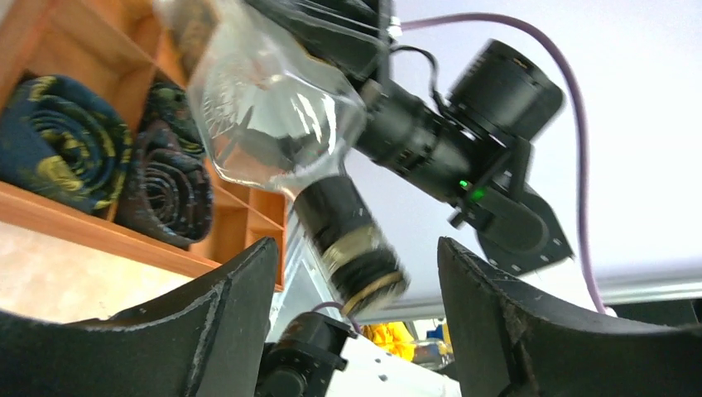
(1) How far is the wooden tray located at 93,40 laterally from where the fingertips are (cm)? A rough figure will do.
Solution: left 23 centimetres
(2) How far does the hand need to go straight ahead to be even with the wooden tray located at 93,40 (cm)? A rough figure will do.
Solution: 23 centimetres
